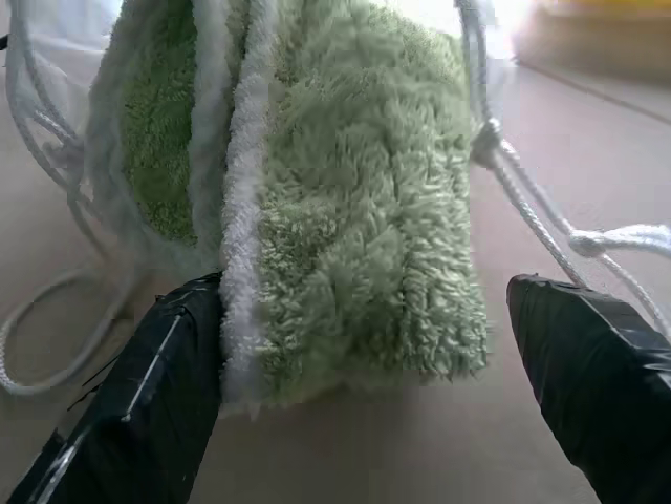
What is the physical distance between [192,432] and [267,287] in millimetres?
28

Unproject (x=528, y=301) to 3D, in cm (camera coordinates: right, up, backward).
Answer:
(4.3, -1.1, -9.0)

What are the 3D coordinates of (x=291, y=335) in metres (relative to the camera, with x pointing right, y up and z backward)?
(-0.007, -0.015, -0.074)

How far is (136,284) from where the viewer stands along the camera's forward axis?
0.544ft

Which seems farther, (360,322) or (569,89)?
(569,89)

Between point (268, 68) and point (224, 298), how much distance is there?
0.05 meters

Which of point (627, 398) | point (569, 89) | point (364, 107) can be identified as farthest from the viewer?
point (569, 89)

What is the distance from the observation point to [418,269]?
0.07 m

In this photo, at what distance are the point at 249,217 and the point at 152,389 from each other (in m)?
0.03

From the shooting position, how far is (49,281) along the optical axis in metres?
0.17

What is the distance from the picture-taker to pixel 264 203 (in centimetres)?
8.1

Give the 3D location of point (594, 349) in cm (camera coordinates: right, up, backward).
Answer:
(4.3, -1.6, -6.7)

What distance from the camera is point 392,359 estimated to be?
75 millimetres

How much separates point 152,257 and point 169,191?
0.02 metres

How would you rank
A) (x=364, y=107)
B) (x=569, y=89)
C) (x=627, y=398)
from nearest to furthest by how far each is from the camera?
(x=627, y=398)
(x=364, y=107)
(x=569, y=89)

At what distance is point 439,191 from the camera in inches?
3.22

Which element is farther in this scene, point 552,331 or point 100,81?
point 100,81

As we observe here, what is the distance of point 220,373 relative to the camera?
3.05 inches

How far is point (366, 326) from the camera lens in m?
0.08

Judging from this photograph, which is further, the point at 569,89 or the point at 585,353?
the point at 569,89

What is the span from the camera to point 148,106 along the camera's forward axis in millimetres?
110

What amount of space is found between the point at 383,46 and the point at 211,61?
0.04 metres
